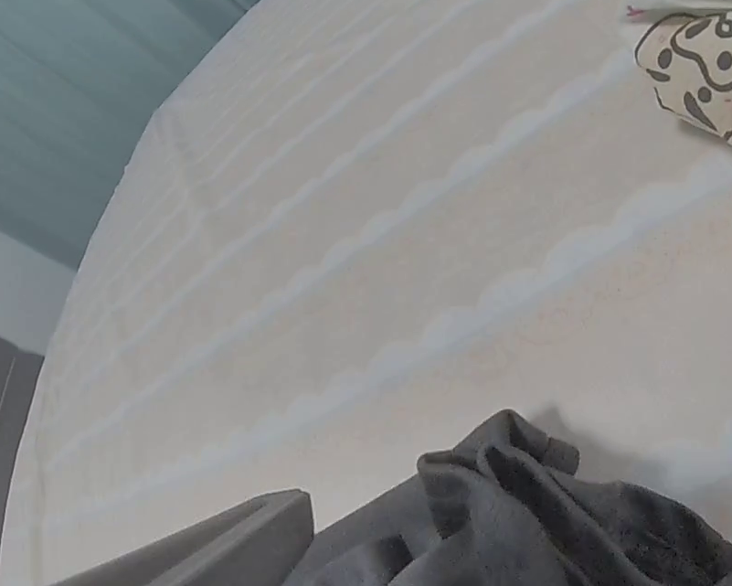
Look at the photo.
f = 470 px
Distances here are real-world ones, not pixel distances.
**Question:** How far does pixel (595, 275) sit from pixel (504, 58)?
**Answer:** ~14.7 centimeters

**Question:** What's the length of the vector from pixel (266, 267) to pixel (311, 442)?
**Answer:** They're about 13.4 centimeters apart.

**Question:** When you look at this picture and think about how far things are from the camera, which would you say is nearer, pixel (504, 58) or pixel (213, 290)?
**Answer:** Pixel (504, 58) is nearer.

**Question:** Identify the one closer to the camera: pixel (332, 254) or pixel (595, 275).
**Answer:** Pixel (595, 275) is nearer.

